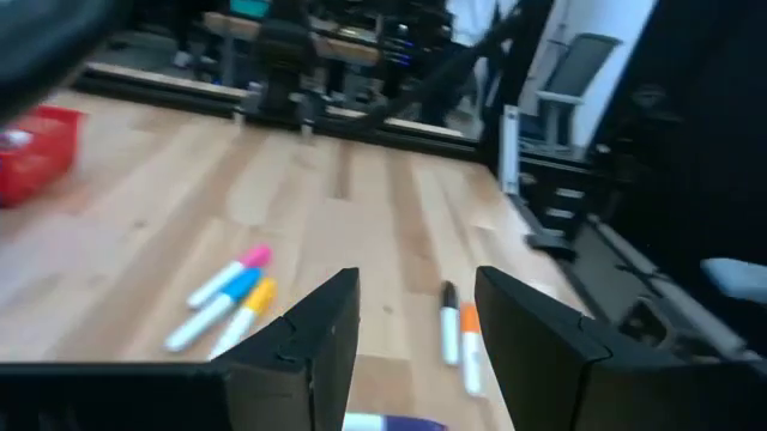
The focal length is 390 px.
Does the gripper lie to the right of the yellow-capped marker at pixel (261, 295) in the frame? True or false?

true

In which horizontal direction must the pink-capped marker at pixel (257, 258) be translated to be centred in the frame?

right

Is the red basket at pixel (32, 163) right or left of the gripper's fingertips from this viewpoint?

left

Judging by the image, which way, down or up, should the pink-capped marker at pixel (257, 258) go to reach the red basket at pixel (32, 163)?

up

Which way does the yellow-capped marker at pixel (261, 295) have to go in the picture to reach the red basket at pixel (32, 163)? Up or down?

up

